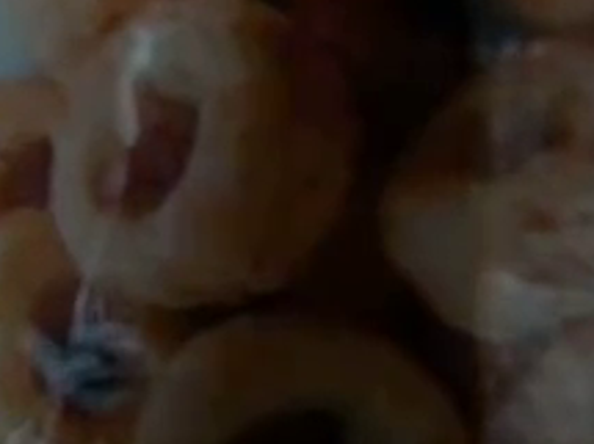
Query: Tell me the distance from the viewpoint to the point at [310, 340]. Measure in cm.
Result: 5.8 cm
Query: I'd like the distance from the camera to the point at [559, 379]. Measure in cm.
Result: 5.9 cm
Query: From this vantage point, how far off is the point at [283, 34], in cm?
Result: 5.8 cm
